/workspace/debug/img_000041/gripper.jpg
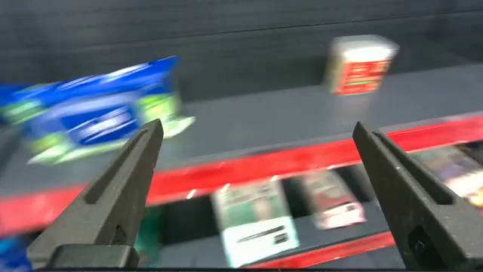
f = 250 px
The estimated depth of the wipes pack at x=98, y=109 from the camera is 30.7 cm.
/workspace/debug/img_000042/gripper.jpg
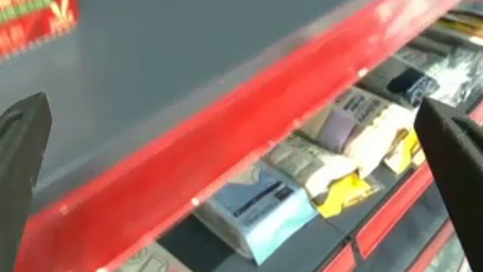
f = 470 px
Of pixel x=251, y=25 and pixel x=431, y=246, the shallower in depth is pixel x=251, y=25.
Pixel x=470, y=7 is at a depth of 107.9 cm.
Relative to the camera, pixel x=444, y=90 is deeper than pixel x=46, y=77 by 55.1 cm.
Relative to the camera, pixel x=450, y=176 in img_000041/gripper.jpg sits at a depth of 74.7 cm.
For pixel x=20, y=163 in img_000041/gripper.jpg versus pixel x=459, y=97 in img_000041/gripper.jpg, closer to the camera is pixel x=20, y=163 in img_000041/gripper.jpg.
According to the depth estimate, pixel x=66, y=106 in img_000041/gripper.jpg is 29.7 cm from the camera.
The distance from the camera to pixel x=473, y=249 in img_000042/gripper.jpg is 11.0 cm.
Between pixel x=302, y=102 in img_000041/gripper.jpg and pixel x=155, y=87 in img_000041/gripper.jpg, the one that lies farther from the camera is pixel x=302, y=102 in img_000041/gripper.jpg.
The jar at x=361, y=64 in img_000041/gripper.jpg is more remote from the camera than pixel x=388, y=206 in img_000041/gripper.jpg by 29.5 cm.
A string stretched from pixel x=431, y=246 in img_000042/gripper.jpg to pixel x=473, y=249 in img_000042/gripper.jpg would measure 112.7 cm.
